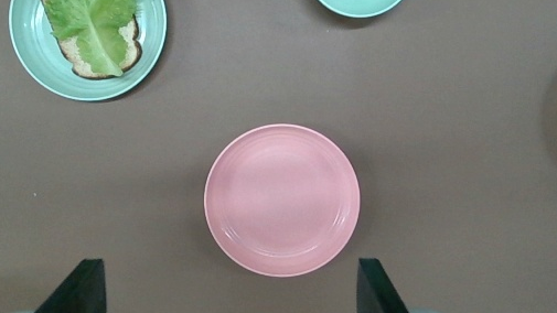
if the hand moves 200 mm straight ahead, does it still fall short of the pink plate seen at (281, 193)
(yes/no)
Yes.
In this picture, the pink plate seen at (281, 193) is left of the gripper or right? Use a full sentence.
The side of the gripper that the pink plate seen at (281, 193) is on is the right.
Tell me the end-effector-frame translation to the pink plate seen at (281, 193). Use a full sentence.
Go 39 mm to the right, 86 mm down and 393 mm forward.
